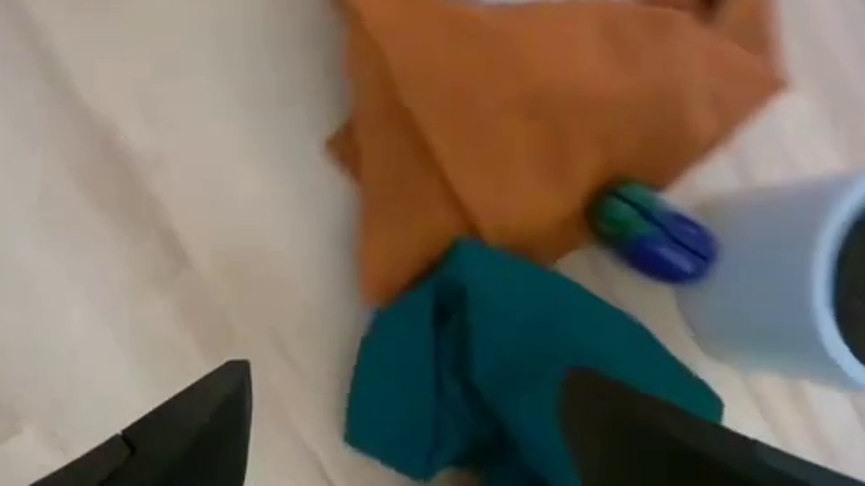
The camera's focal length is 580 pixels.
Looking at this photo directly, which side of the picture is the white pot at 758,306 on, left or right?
Right
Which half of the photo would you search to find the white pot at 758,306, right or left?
Right
